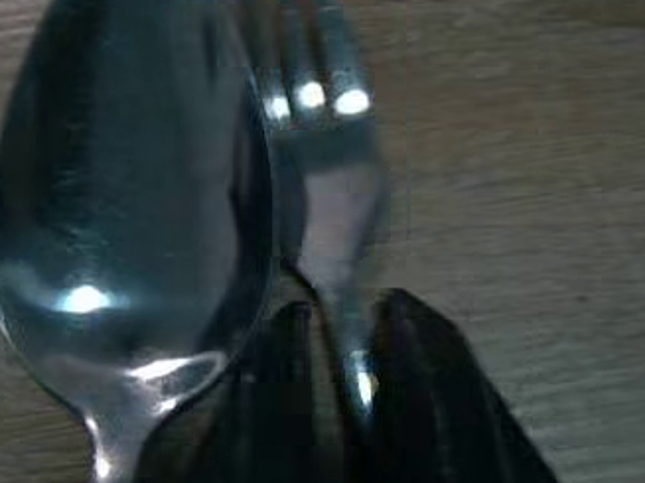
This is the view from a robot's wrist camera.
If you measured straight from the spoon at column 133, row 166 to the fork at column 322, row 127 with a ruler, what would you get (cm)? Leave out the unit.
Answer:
2.7
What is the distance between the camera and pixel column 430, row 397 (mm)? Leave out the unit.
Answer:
78
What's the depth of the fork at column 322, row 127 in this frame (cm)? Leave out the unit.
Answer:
11.0
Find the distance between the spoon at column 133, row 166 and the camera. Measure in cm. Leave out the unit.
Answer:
9.7
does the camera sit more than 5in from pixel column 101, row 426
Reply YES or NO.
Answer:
NO
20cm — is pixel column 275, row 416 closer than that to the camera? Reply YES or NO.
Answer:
YES
